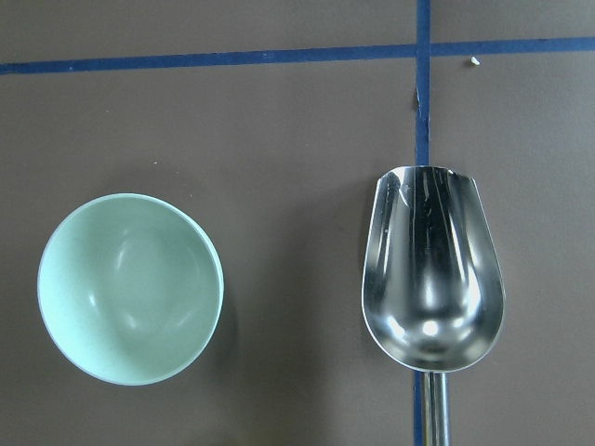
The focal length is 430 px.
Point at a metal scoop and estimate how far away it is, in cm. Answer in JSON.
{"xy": [432, 278], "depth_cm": 31.2}
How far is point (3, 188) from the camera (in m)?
0.368
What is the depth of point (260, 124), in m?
0.345
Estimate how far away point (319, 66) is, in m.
0.339
